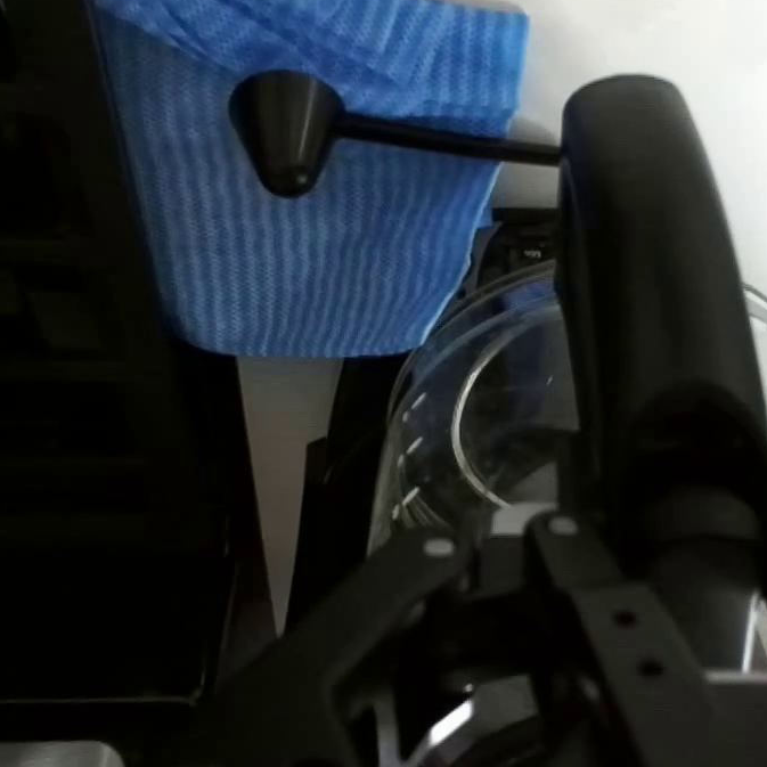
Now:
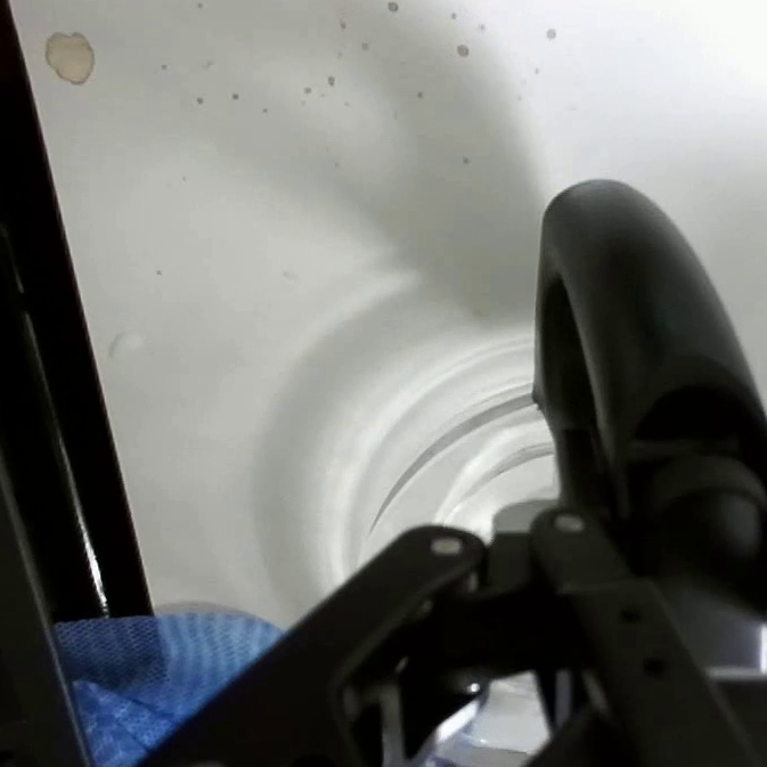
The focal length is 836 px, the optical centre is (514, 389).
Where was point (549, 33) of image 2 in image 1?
out of view
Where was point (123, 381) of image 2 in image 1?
out of view
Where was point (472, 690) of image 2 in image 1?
on the gripper
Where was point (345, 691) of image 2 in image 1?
on the gripper
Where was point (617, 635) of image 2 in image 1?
on the gripper
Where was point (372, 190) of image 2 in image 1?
out of view
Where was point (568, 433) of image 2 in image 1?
on the gripper
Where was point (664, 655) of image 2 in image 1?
on the gripper
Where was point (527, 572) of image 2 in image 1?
on the gripper
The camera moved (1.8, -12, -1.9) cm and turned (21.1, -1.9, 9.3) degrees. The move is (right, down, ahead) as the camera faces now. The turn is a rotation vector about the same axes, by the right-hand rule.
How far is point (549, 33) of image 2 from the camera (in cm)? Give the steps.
In image 1: out of view, so can't triangulate
Depth ≈ 23.5 cm
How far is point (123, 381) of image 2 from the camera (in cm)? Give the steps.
In image 1: out of view, so can't triangulate
Depth ≈ 25.4 cm
